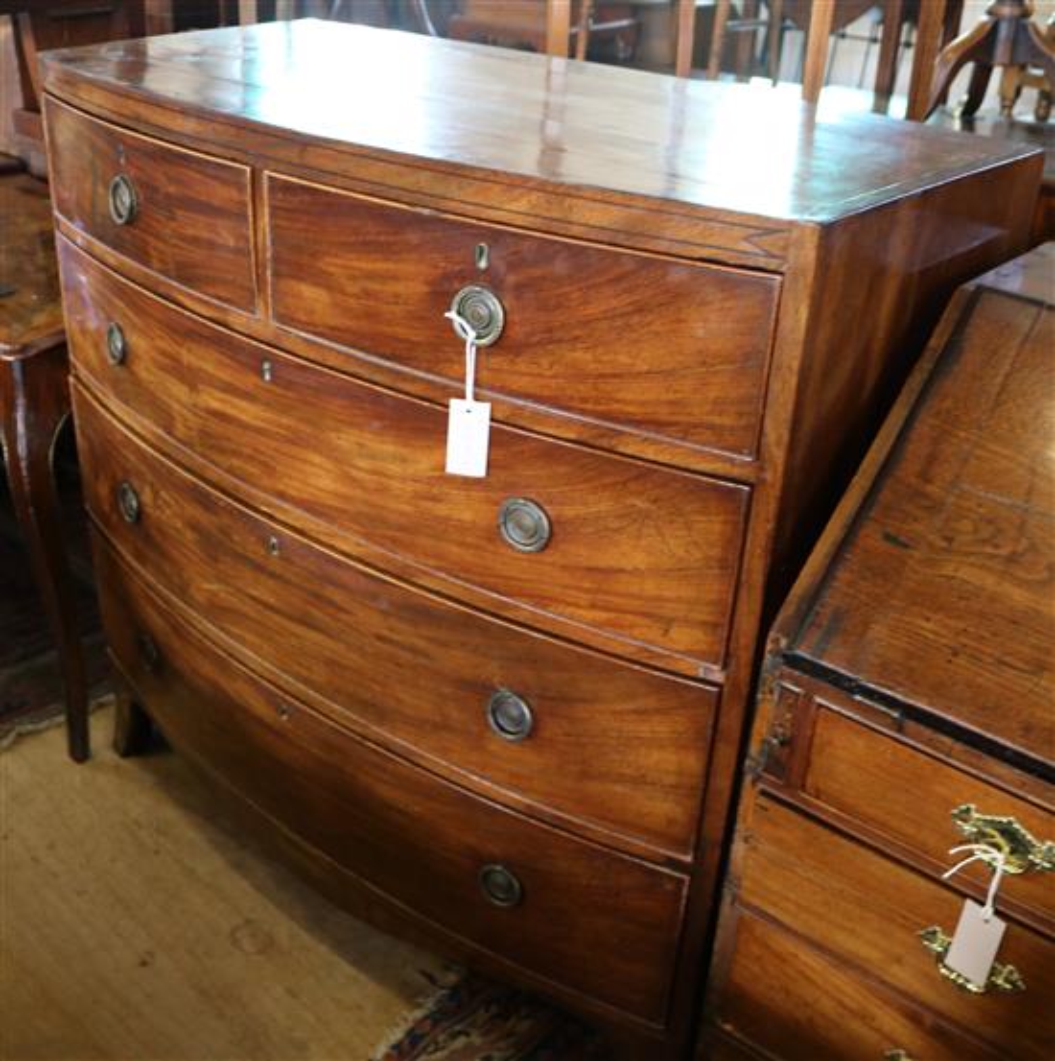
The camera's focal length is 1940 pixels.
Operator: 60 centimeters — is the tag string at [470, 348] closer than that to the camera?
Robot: No
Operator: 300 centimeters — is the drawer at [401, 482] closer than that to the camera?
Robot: Yes
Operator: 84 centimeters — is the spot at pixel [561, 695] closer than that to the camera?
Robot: No
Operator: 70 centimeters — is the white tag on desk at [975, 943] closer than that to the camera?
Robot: No
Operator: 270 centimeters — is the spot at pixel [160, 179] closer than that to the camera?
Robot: Yes
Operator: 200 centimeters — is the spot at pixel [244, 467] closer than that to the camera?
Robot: Yes
